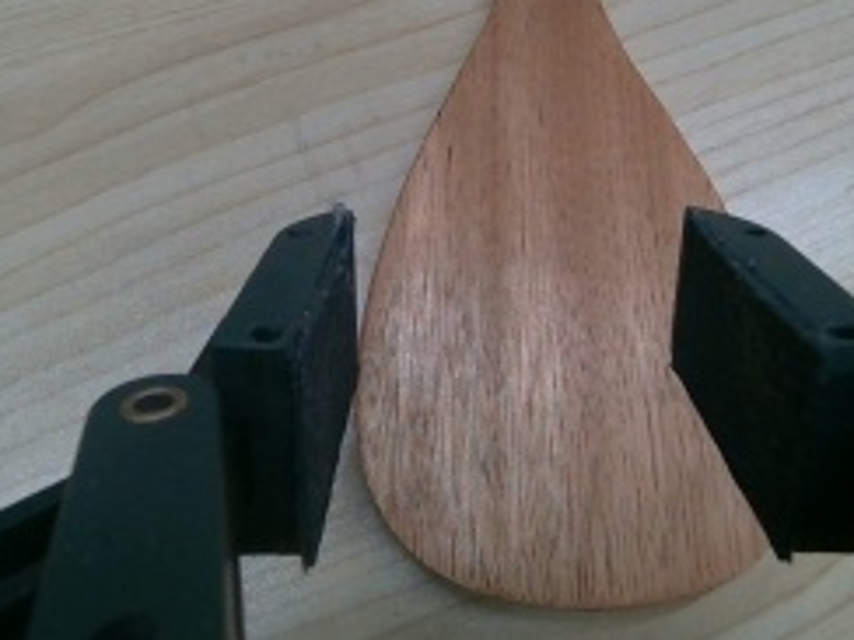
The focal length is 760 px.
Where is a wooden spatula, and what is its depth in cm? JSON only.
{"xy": [554, 487], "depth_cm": 12.3}
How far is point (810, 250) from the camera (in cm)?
15.3
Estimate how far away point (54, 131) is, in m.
0.16
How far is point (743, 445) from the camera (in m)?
0.08
